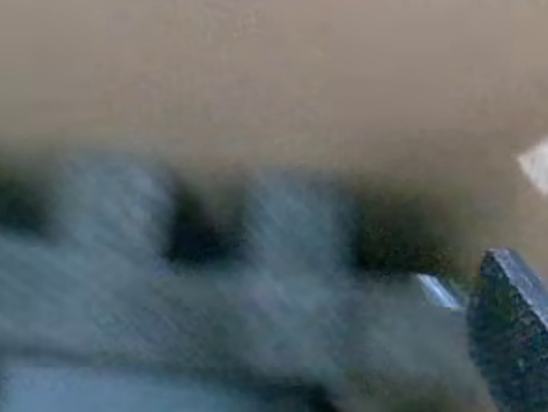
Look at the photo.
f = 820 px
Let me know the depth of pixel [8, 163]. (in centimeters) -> Roughly 34.7 cm.
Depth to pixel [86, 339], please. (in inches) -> Approximately 12.0 in.
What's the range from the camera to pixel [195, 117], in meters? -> 0.318 m from the camera.
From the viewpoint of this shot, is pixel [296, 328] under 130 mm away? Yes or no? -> no
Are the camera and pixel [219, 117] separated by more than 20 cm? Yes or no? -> yes
